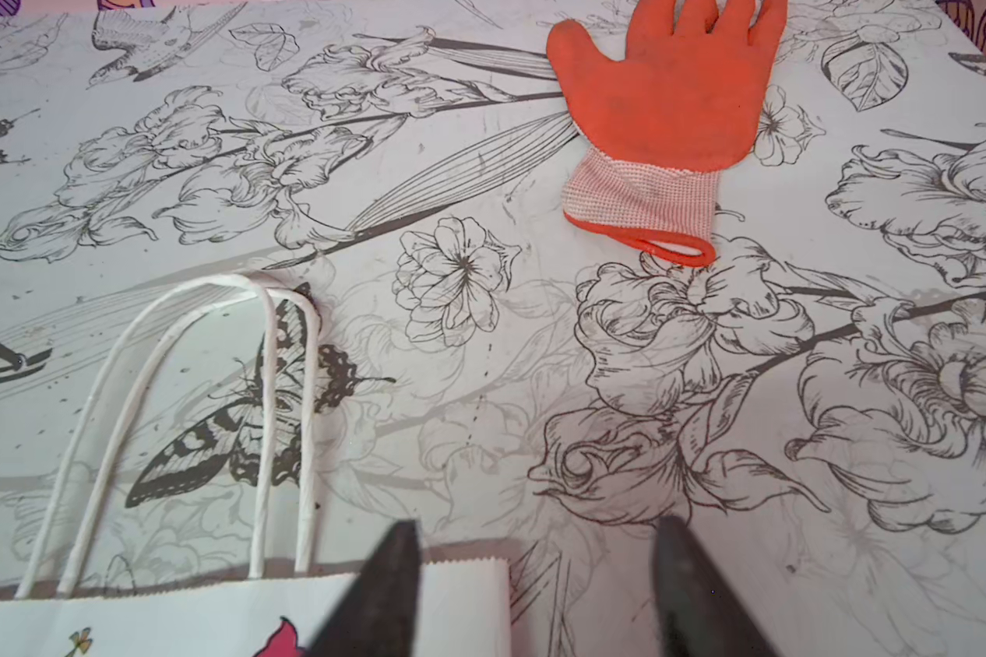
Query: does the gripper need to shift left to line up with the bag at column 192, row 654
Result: Yes.
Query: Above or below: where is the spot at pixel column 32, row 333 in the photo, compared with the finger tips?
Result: Above.
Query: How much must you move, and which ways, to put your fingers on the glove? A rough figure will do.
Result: 64 mm to the right / 29 mm up / 207 mm forward.
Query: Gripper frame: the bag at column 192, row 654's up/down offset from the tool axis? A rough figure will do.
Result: 75 mm down.
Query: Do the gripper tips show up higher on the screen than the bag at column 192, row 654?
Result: Yes.
